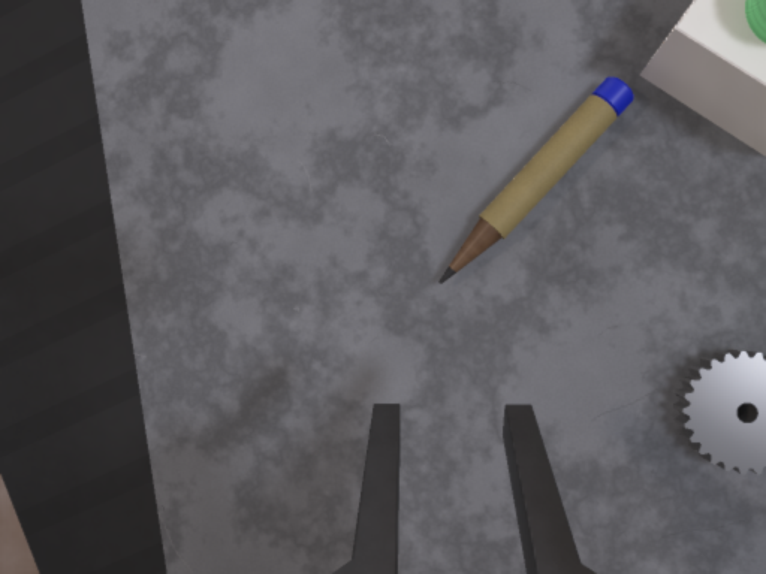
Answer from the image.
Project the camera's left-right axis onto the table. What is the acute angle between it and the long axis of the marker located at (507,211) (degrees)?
47 deg
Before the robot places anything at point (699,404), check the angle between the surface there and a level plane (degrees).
0 deg
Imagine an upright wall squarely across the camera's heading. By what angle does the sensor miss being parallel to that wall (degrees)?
83 deg
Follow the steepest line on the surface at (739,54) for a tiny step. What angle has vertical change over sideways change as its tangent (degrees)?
0 deg
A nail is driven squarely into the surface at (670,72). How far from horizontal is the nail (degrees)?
0 deg
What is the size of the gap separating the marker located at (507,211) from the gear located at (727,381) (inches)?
3.1 in
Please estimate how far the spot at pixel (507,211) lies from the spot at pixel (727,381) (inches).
3.7 in
